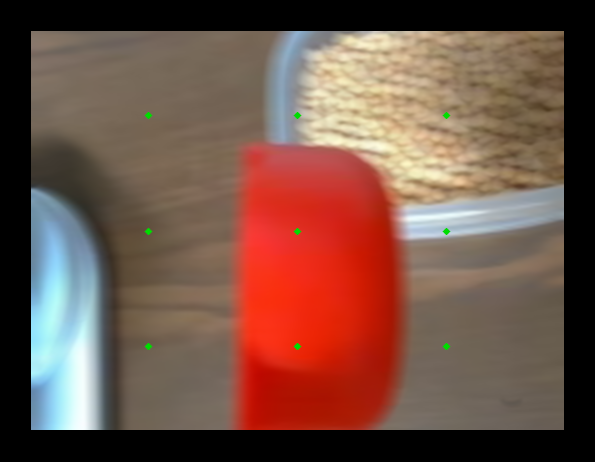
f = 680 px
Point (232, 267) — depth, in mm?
The depth is 387 mm.

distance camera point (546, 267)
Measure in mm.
Depth: 336 mm.

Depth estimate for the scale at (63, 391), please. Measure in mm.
It's about 373 mm away.

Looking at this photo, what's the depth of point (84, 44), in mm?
466 mm, roughly.

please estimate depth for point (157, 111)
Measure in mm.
About 432 mm.

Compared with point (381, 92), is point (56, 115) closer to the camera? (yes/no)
no

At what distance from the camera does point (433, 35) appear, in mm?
Around 330 mm.

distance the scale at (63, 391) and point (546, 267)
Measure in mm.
I get 265 mm.

